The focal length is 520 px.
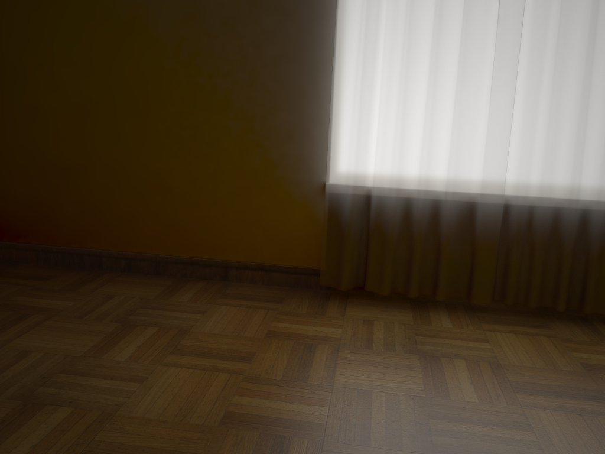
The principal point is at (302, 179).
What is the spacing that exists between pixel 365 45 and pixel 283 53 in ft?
1.19

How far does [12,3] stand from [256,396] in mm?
2056

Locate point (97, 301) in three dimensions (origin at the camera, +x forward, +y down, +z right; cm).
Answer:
(206, 48, -81)

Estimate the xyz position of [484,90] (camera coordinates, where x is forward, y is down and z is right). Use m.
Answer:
(2.06, -0.35, 0.72)

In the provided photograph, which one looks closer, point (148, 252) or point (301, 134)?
point (301, 134)

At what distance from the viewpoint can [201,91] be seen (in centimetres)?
228

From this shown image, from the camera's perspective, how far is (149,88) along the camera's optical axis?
7.60 ft

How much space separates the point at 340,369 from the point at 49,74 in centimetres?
183

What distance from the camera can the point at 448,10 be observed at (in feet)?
6.65

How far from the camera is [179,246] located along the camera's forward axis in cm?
238

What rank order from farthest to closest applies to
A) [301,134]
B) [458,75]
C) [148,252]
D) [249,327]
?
[148,252], [301,134], [458,75], [249,327]

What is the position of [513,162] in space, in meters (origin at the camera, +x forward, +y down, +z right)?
(2.08, -0.07, 0.84)

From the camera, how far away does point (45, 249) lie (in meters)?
2.48

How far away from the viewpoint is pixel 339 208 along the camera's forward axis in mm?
2171

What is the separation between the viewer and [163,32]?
2.28m

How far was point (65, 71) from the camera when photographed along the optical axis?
237 cm

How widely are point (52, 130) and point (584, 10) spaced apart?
7.52 feet

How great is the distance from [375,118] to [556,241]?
34.1 inches

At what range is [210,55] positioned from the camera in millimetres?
2260

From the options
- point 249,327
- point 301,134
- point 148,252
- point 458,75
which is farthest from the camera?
point 148,252

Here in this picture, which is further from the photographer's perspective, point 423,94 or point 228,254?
point 228,254

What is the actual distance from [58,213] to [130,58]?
0.81m

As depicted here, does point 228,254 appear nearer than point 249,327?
No
